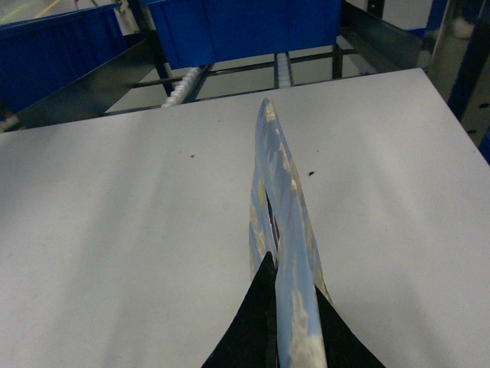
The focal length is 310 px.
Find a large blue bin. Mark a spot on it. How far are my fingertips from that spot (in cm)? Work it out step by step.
Where the fingertips would meet: pixel (277, 258), depth ≈ 10.1 cm
Large blue bin: pixel (201, 32), depth ≈ 76.0 cm
Forward = object depth − fingertip depth = 76.0 − 10.1 = 65.9 cm
Right of the fingertips ≈ -13.1 cm
Down from the fingertips ≈ -41.4 cm
Total distance = √(forward² + right² + down²) = √(65.9² + (-13.1)² + (-41.4)²) = 78.9 cm
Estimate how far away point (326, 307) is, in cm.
7.3
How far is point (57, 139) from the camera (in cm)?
43.0
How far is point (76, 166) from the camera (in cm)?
37.5
